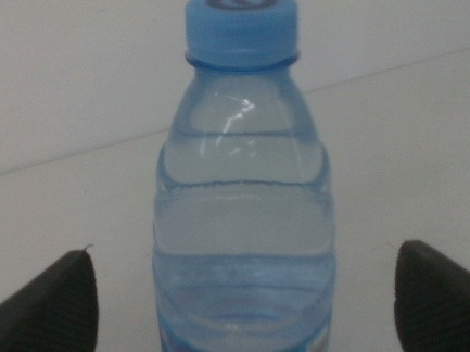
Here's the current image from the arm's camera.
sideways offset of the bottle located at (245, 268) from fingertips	right: 0.6 cm
